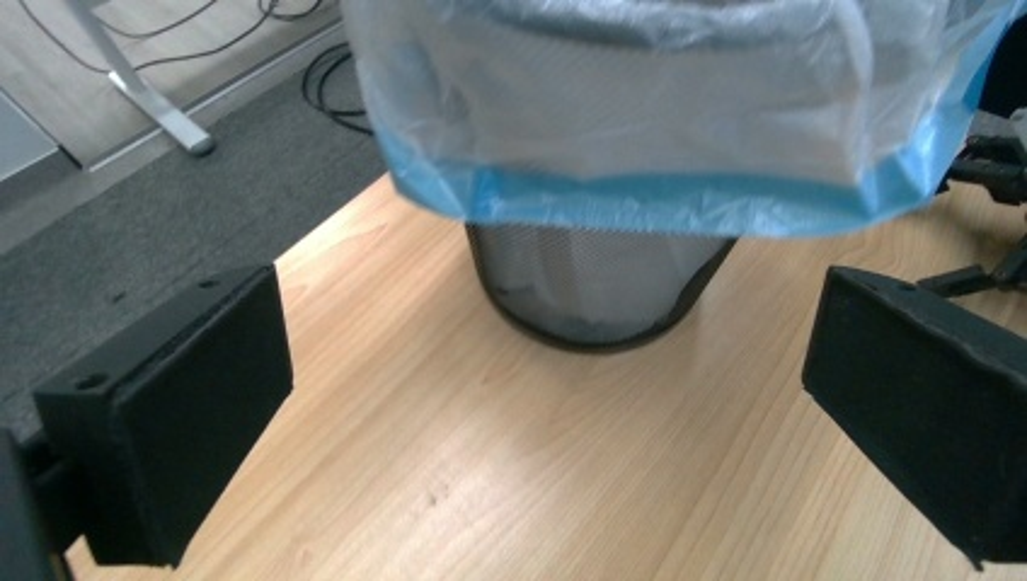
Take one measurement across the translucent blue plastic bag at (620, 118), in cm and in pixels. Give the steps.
Actual size ≈ 22.0 cm
Edges: (371, 118), (970, 118)
Size in pixels = 970 − 371 = 599 px
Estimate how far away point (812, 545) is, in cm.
31.5
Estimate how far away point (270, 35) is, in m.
1.744
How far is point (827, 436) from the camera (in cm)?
34.9
